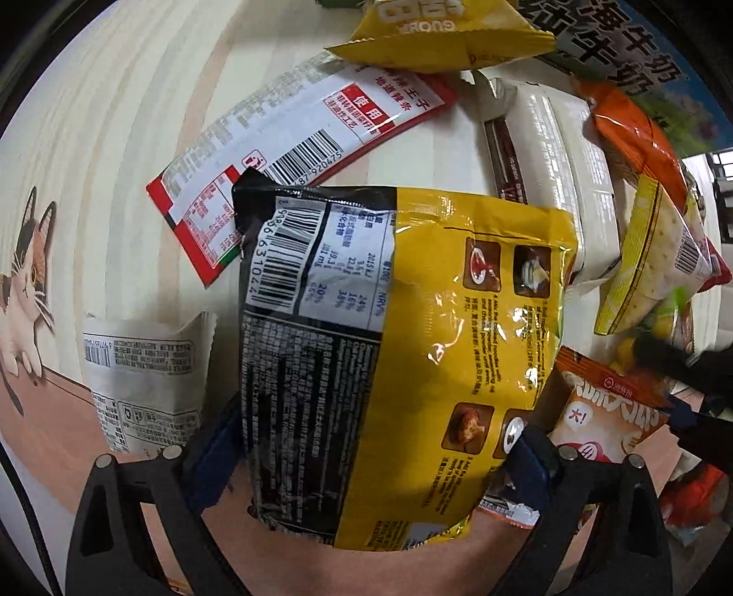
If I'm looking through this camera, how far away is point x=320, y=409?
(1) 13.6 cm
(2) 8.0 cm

2

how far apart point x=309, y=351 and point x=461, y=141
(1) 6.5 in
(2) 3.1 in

1

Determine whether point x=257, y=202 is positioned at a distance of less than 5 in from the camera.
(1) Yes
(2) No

1

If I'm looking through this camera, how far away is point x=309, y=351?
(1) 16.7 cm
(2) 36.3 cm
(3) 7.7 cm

3

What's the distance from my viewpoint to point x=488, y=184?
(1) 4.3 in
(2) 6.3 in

2

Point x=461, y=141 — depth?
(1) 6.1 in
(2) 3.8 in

1

